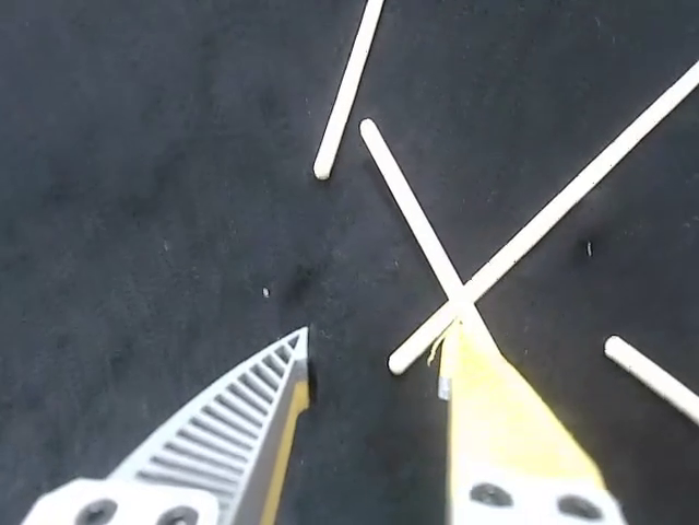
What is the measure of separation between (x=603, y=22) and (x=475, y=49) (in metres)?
0.06

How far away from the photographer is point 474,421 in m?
0.10

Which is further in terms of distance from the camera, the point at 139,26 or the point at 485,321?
the point at 139,26

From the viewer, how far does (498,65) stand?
0.688ft

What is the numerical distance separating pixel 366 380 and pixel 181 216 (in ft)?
0.30

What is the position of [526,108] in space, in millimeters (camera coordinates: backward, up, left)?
(-202, 60, -77)

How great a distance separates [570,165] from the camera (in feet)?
0.63

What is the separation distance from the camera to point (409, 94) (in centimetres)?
20.5

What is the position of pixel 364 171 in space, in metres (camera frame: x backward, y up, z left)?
(-0.193, 0.033, -0.010)

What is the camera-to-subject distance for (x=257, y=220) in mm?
186

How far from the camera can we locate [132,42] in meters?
0.22

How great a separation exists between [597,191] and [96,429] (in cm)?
19.5

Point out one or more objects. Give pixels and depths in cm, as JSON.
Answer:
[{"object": "black desk", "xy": [142, 165], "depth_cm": 19.6}]

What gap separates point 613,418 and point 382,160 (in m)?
0.12

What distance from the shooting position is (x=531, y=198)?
18.7 centimetres

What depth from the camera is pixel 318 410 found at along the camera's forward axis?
0.16m
